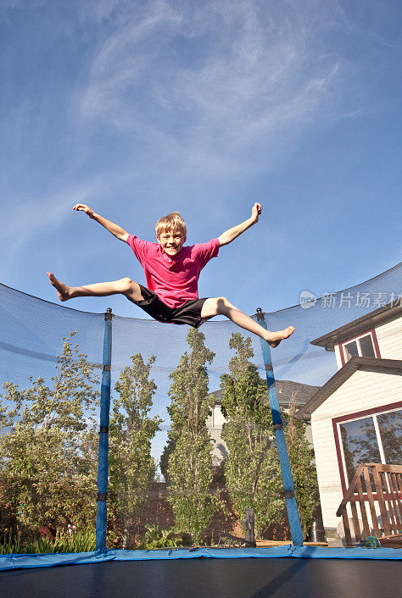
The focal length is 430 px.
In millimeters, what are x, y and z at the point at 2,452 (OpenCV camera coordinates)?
(-1284, 996, 2770)

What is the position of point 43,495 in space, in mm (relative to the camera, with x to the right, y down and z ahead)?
(-1089, 1361, 2964)

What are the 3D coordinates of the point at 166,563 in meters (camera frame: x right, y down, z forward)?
(-0.19, 1.46, 2.34)

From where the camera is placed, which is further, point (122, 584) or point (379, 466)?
point (379, 466)

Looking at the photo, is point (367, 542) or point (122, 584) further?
point (367, 542)

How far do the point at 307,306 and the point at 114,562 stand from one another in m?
2.29

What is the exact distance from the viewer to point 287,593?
1214 millimetres

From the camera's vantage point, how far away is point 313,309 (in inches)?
138

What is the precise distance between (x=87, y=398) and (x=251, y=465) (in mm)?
1768

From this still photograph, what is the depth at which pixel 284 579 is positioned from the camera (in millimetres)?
1513

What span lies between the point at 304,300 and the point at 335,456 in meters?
2.29

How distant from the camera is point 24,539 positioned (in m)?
2.81

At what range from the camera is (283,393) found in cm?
424

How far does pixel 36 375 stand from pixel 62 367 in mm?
238

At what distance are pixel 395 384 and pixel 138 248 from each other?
3.25 metres

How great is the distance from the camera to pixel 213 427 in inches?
168

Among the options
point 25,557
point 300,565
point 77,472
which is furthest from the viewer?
point 77,472

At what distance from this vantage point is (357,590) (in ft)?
4.04

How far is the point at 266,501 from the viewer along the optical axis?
4046 mm

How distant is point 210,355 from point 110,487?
1377 mm

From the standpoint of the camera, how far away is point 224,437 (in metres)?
4.38

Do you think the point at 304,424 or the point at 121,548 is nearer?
the point at 121,548

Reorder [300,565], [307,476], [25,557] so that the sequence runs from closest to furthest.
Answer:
[300,565] → [25,557] → [307,476]
